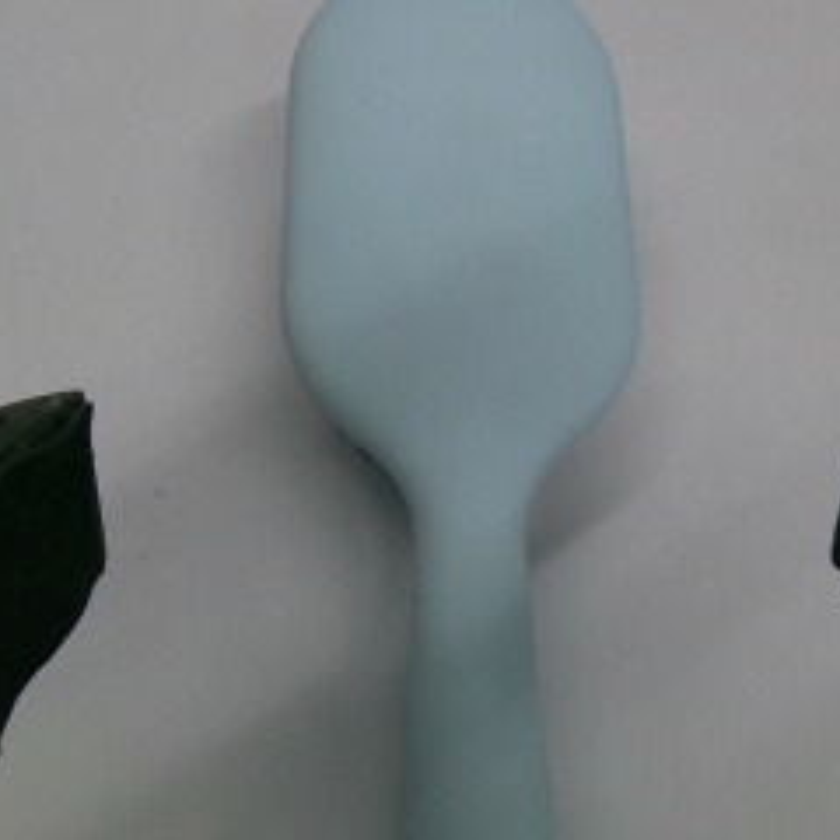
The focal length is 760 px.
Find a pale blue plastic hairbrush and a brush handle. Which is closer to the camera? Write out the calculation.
Pale blue plastic hairbrush: pixel (460, 306), depth ≈ 14.3 cm
Brush handle: pixel (477, 761), depth ≈ 12.2 cm
Depths: 12.2 < 14.3
Answer: brush handle
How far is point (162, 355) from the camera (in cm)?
17.5
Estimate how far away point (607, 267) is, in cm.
15.1
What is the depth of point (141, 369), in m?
0.174
